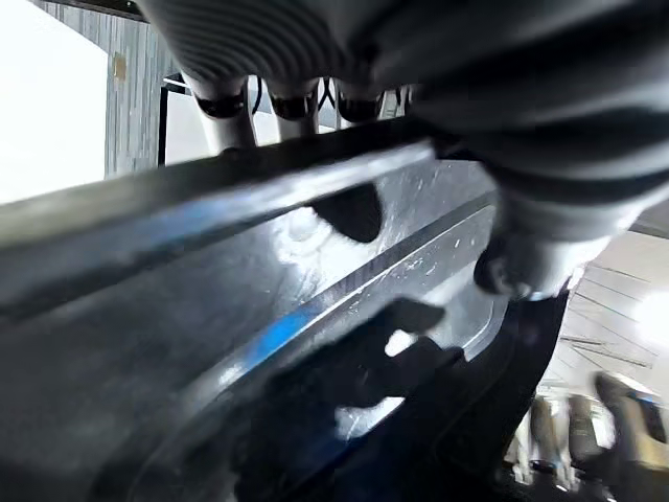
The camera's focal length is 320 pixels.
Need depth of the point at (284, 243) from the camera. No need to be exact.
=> 7 centimetres
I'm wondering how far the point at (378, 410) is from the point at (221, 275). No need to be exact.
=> 8 centimetres
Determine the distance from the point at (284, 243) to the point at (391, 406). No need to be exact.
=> 9 centimetres
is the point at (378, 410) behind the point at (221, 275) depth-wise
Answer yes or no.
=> yes
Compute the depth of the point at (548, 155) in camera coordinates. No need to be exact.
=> 7 centimetres
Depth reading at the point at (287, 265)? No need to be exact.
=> 7 centimetres
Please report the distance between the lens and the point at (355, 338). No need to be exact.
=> 10 centimetres
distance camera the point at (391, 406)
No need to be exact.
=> 12 centimetres
